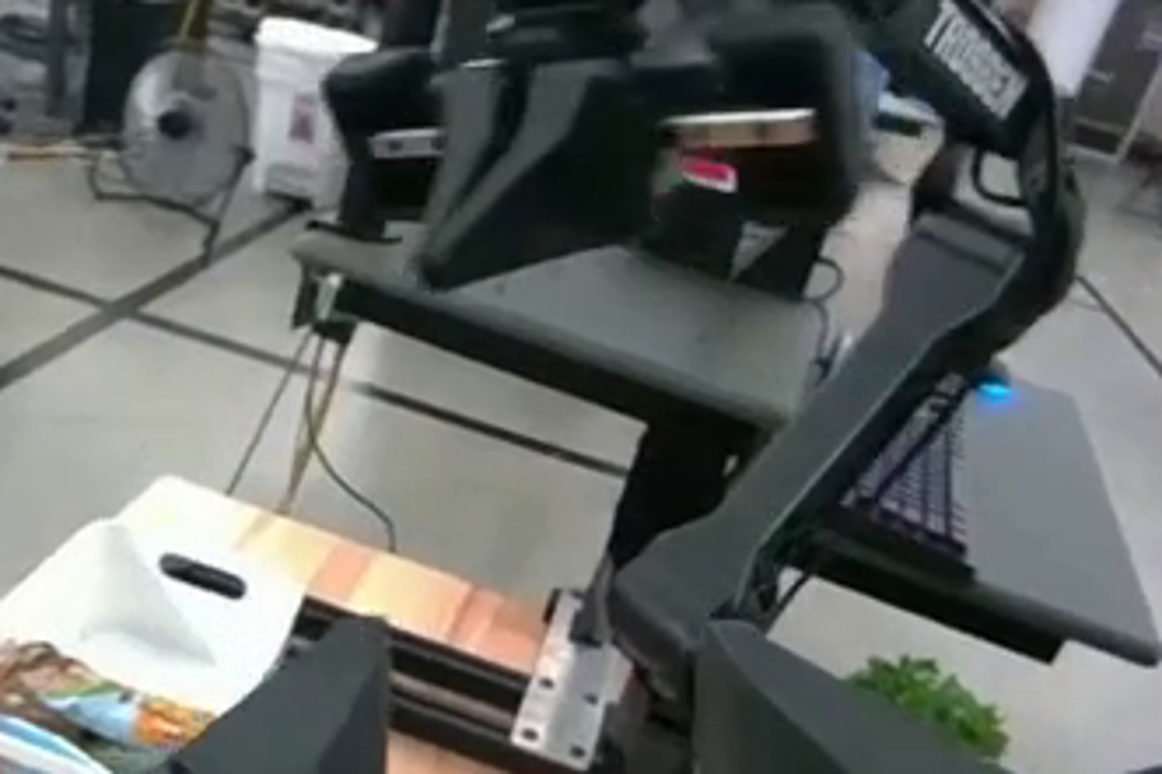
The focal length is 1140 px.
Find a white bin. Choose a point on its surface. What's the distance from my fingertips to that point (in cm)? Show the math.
Where the fingertips would meet: pixel (545, 667), depth ≈ 11.0 cm
White bin: pixel (295, 43), depth ≈ 371.3 cm
Ahead = object depth − fingertip depth = 371.3 − 11.0 = 360.3 cm
Right of the fingertips ≈ -48.5 cm
Down from the fingertips ≈ -141.4 cm
Distance = √(ahead² + right² + down²) = √(360.3² + (-48.5)² + (-141.4)²) = 390.1 cm
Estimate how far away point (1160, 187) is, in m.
5.238
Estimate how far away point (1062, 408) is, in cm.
127.2
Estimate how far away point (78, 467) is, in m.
2.450
